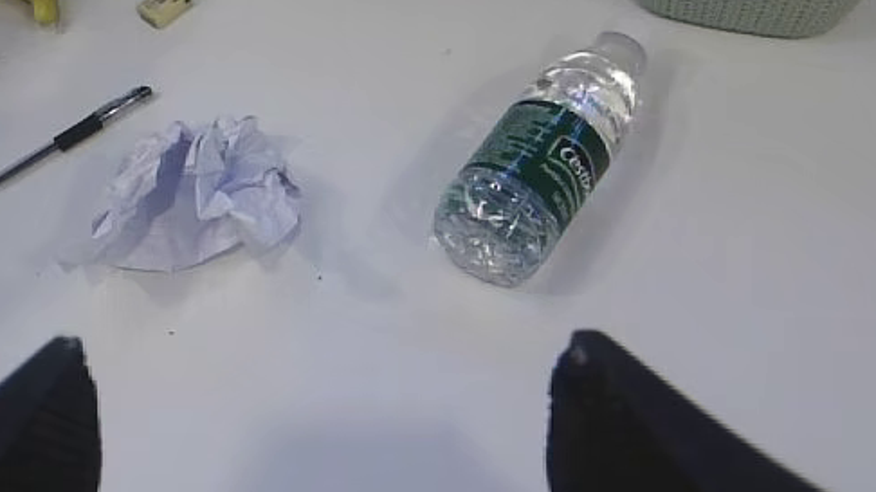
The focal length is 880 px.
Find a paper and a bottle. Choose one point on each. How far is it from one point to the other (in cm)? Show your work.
Paper: at (161, 197), depth ≈ 47.0 cm
Bottle: at (525, 184), depth ≈ 42.5 cm
Gap across the image ≈ 18.4 cm
Depth gap = 47.0 - 42.5 = 4.5 cm
Straight-line distance = √(gap across the image² + depth gap²) = √(18.4² + 4.5²) = 18.9 cm
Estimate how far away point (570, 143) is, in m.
0.441
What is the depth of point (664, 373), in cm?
41.9
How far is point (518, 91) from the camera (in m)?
0.539
